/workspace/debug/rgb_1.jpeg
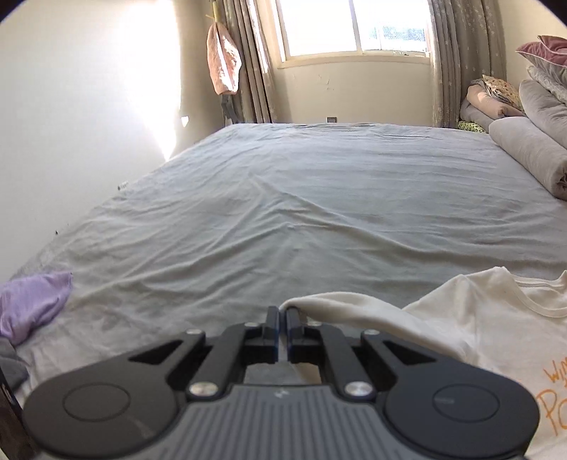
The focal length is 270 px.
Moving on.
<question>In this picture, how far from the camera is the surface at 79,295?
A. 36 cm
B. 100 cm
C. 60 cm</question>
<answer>A.</answer>
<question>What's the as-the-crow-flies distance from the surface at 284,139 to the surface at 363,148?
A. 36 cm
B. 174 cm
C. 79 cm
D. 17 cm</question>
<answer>A.</answer>
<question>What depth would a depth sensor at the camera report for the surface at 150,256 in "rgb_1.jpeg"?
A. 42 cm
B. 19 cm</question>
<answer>A.</answer>
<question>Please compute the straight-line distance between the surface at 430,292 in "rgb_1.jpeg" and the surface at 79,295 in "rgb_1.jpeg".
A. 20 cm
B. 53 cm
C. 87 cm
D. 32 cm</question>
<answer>B.</answer>
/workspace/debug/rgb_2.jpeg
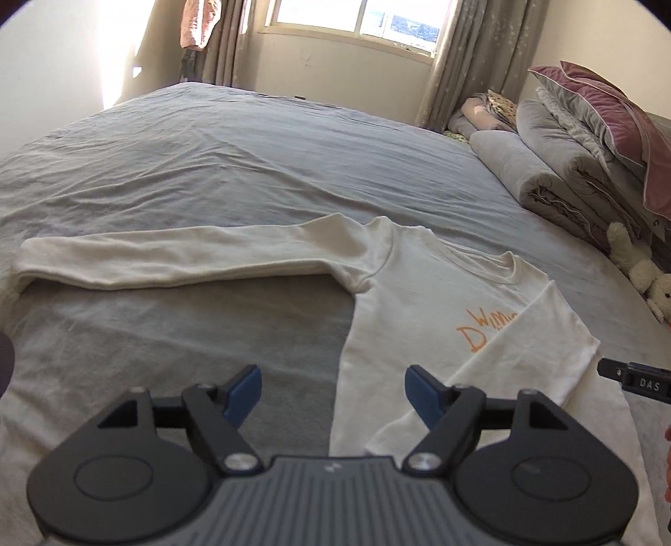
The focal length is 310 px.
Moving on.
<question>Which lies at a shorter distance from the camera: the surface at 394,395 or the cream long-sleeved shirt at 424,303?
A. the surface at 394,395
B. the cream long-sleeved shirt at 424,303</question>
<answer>A.</answer>
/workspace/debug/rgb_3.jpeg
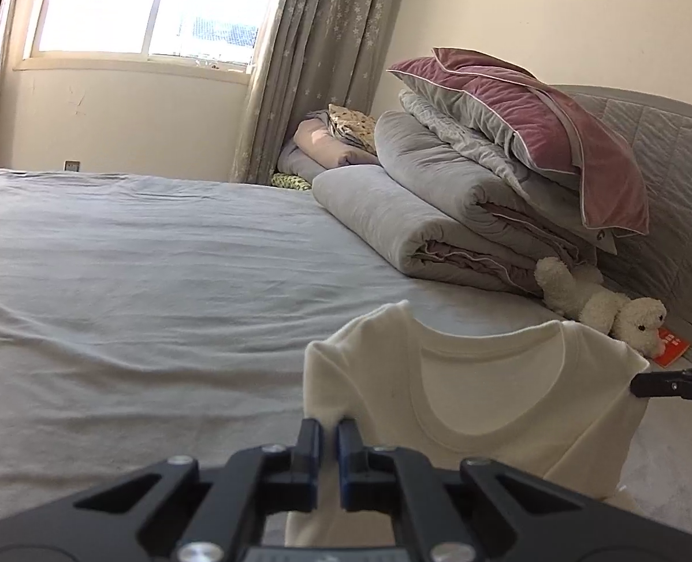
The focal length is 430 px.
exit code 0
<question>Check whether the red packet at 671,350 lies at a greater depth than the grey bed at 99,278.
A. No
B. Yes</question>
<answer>B.</answer>
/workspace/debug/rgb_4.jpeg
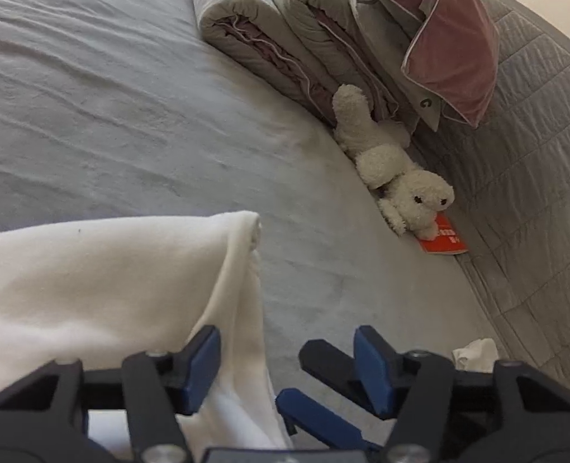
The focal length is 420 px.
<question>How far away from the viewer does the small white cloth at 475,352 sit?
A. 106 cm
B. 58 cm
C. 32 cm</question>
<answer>B.</answer>
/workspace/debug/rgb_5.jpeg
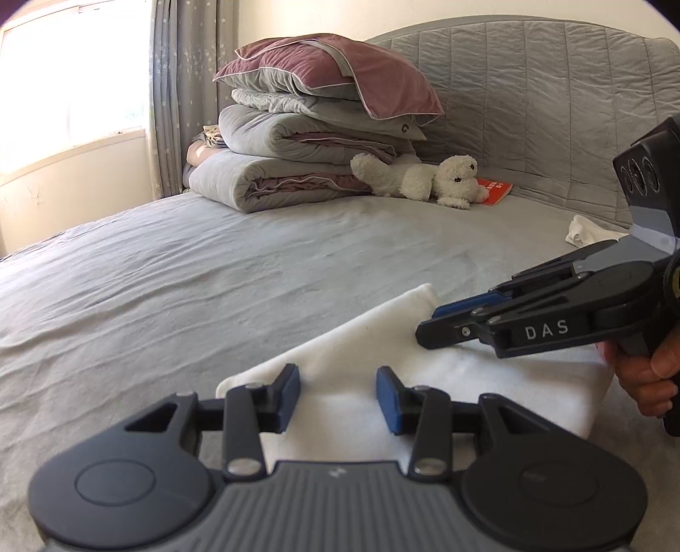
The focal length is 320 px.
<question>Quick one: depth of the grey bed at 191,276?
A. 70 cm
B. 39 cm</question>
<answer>B.</answer>
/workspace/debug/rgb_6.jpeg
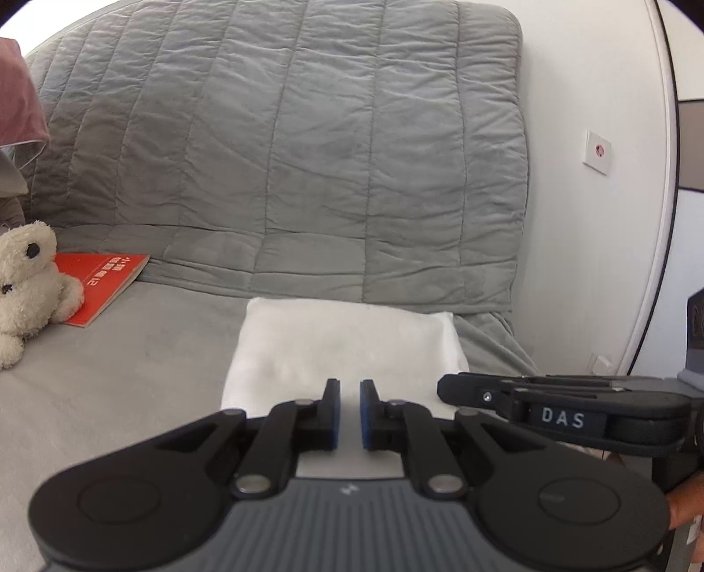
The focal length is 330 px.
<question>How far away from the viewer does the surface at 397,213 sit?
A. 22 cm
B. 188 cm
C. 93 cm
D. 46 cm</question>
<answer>D.</answer>
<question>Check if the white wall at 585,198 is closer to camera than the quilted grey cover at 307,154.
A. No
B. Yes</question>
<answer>A.</answer>
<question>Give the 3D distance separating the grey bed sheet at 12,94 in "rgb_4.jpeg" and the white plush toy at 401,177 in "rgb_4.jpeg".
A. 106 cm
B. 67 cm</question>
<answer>B.</answer>
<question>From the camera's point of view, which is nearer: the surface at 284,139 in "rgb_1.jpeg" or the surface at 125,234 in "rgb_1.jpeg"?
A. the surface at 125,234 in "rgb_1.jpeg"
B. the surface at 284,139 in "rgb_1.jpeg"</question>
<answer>A.</answer>
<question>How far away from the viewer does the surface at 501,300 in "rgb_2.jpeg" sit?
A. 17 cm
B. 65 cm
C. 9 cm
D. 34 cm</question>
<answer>D.</answer>
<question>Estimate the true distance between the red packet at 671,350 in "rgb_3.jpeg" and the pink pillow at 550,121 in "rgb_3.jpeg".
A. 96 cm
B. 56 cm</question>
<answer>B.</answer>
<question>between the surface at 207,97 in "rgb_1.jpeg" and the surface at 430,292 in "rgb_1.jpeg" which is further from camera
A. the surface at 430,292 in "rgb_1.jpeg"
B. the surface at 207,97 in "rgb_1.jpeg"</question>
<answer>B.</answer>
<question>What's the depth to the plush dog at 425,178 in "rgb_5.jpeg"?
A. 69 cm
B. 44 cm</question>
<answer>A.</answer>
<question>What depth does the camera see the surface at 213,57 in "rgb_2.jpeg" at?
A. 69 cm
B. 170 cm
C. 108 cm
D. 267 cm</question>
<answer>B.</answer>
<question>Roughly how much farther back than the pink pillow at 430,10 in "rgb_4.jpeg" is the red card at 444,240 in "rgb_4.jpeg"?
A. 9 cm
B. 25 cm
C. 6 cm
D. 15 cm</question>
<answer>B.</answer>
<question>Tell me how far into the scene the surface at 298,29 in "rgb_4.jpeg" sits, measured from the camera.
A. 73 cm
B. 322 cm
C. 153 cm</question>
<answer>A.</answer>
